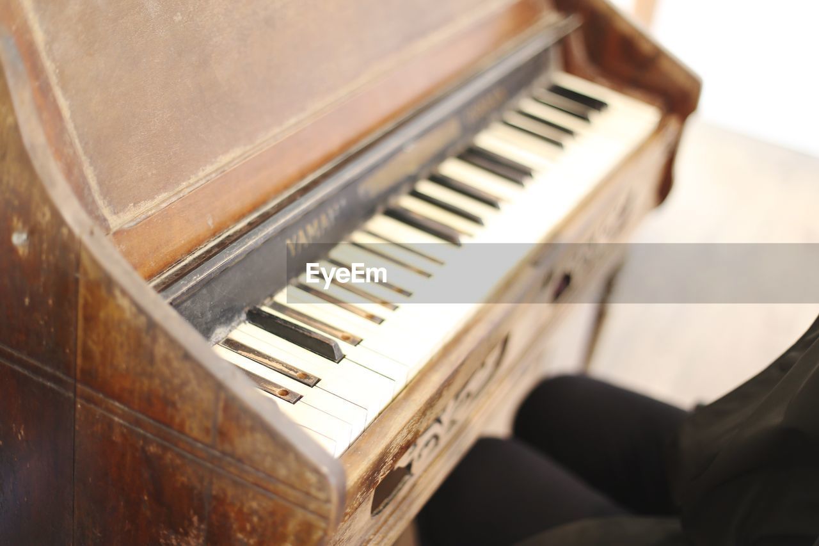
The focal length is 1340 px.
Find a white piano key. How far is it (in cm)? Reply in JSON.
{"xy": [325, 370], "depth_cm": 105.7}
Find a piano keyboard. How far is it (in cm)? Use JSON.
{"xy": [447, 214], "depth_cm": 127.8}
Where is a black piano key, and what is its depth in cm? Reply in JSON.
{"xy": [270, 362], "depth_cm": 105.3}
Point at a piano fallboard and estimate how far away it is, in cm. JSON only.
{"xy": [350, 193], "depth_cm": 120.9}
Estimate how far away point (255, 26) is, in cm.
114.4
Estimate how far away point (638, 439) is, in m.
1.335
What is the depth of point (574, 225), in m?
1.313
